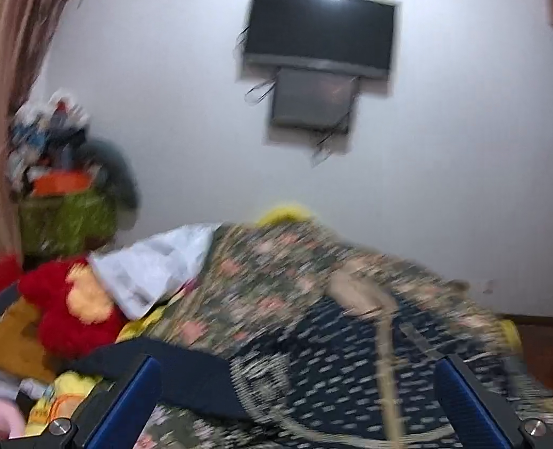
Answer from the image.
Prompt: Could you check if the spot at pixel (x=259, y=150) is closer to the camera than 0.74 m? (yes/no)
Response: no

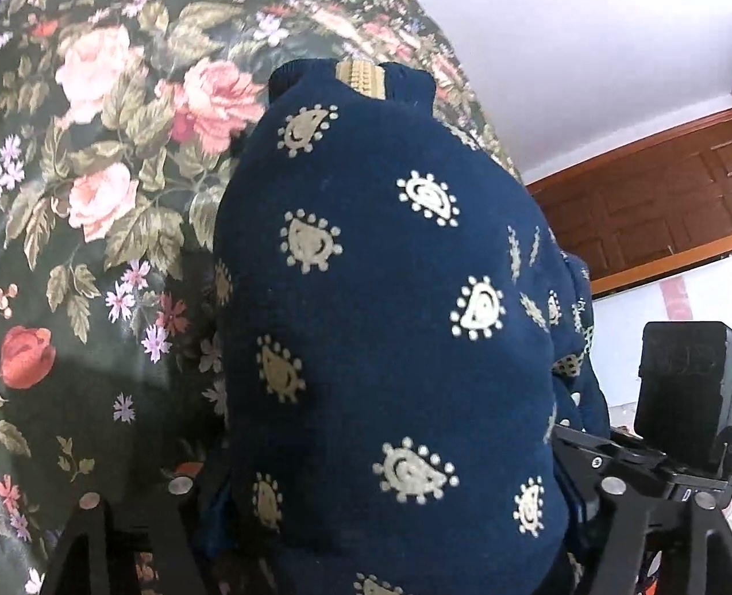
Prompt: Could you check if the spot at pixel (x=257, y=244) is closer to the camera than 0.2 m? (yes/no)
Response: yes

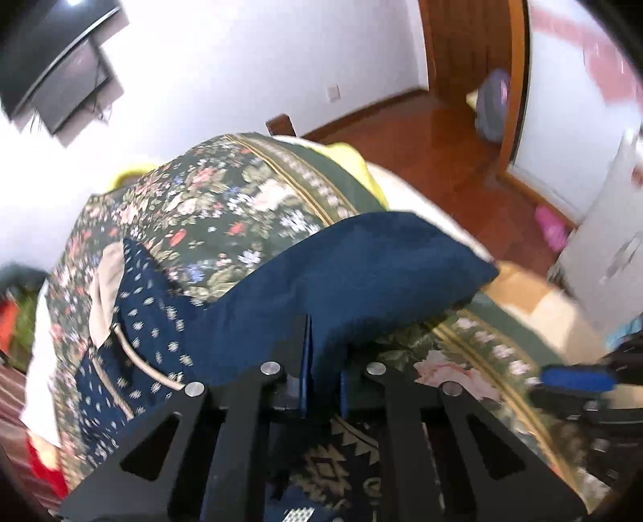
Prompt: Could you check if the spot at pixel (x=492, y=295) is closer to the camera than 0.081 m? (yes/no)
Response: no

